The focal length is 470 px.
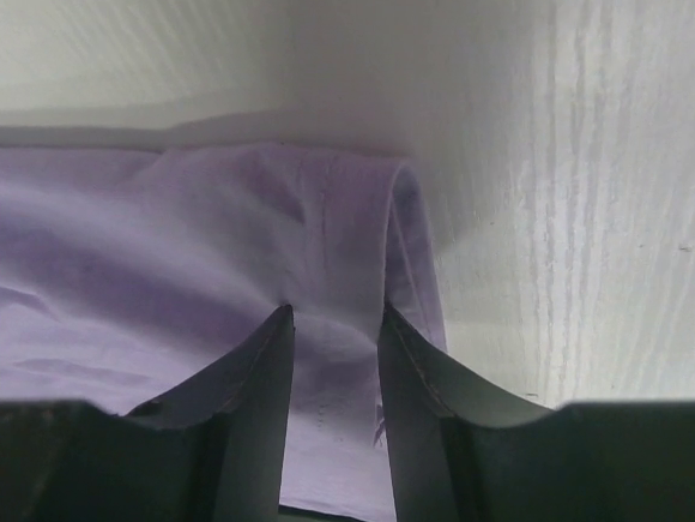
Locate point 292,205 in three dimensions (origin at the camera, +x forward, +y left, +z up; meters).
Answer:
(0.120, 0.014, 0.014)

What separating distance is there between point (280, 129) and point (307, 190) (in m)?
0.02

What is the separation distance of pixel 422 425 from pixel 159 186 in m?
0.09

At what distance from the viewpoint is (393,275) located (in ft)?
0.44

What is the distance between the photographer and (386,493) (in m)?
0.27

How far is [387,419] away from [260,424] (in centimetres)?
4.4

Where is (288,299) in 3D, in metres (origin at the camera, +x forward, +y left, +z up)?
(0.148, 0.019, -0.012)

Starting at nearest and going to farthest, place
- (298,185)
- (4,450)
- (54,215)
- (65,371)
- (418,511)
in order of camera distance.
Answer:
(4,450) → (418,511) → (298,185) → (54,215) → (65,371)

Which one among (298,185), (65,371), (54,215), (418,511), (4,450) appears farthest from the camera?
(65,371)

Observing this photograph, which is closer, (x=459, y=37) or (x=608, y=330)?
(x=459, y=37)

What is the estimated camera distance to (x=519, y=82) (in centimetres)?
9.5

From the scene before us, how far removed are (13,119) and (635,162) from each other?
0.501ft

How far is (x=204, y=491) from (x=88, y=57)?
0.10 meters

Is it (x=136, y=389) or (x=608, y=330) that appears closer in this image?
(x=608, y=330)

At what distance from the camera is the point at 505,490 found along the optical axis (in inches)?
1.90

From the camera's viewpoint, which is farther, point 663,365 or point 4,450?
point 663,365

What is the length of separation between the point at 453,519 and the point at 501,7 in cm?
8.4

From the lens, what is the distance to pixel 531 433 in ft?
0.14

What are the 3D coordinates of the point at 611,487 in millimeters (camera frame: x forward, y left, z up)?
(32, -18, -15)

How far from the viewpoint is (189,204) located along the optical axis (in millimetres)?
126

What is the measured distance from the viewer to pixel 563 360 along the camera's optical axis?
15.9 cm

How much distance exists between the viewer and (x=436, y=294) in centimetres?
14.0

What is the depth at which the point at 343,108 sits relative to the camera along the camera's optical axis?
0.10m
